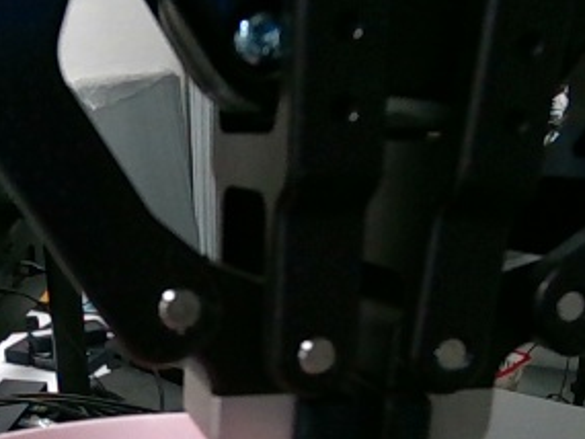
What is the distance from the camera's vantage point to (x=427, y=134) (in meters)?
0.104

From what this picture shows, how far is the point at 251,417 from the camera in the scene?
106 mm

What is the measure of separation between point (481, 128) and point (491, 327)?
0.101ft

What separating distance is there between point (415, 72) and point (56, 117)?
0.043m

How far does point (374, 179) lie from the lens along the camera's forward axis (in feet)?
0.318

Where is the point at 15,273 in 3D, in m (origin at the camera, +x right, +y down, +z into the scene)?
(-0.342, 0.066, 0.947)

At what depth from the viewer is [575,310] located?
0.389ft

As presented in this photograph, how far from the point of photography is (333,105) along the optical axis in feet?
0.306

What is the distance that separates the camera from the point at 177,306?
9.8cm

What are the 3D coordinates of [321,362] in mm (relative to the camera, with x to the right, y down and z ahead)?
(3, 18, 101)

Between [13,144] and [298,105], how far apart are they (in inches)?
1.27

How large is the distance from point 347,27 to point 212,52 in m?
0.015

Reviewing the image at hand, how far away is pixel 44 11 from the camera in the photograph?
0.283 feet

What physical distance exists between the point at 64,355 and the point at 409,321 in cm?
90.9

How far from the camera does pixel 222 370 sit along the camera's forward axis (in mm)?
102

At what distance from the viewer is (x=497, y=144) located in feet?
0.334

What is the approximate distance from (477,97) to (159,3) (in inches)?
1.55

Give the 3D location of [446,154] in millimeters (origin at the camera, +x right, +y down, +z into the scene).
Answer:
(18, -8, 102)
